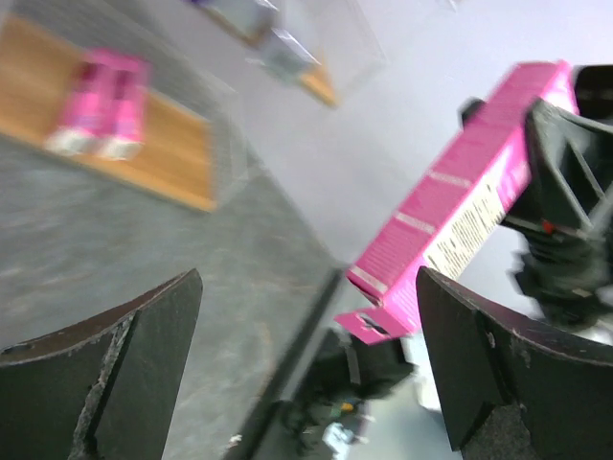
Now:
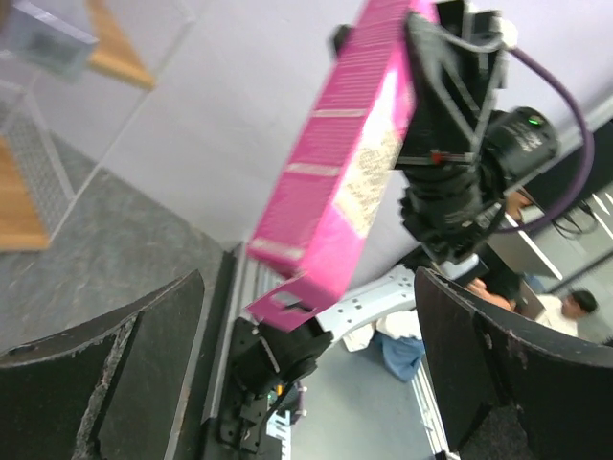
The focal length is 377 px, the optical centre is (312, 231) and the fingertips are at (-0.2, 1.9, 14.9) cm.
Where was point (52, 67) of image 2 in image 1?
[279, 75]
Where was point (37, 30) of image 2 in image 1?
[281, 49]
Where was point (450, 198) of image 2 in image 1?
[565, 264]
